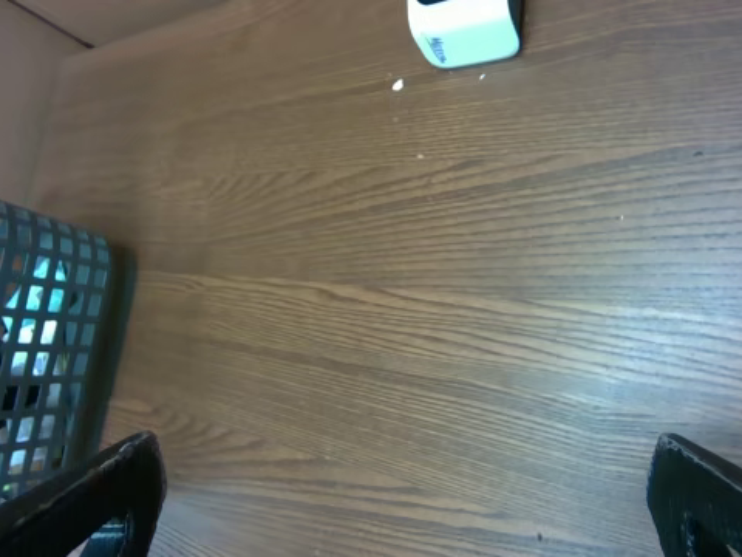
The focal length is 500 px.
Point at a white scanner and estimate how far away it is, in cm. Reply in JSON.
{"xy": [464, 30], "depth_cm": 41.9}
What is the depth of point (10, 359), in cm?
53.6
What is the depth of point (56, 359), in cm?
57.9
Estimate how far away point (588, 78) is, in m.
0.407
